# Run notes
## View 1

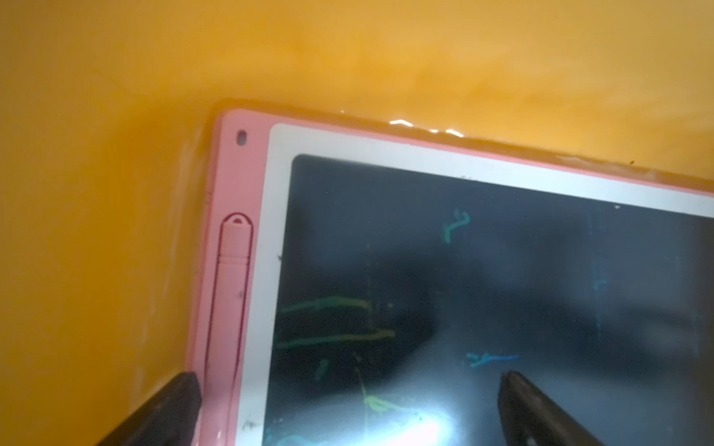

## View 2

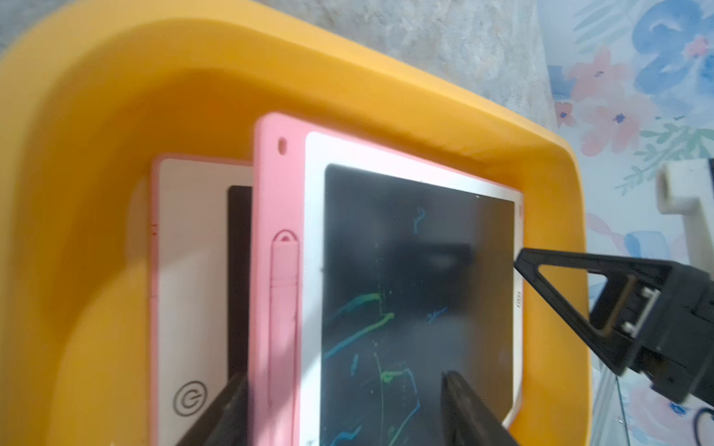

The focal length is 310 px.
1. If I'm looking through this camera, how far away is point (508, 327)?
24 cm
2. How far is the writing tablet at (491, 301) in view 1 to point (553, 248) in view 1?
3 cm
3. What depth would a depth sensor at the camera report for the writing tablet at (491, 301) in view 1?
13 cm
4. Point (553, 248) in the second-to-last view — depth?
13 cm
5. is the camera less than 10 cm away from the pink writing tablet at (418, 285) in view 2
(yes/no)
no
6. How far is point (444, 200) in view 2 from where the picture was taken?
16 cm
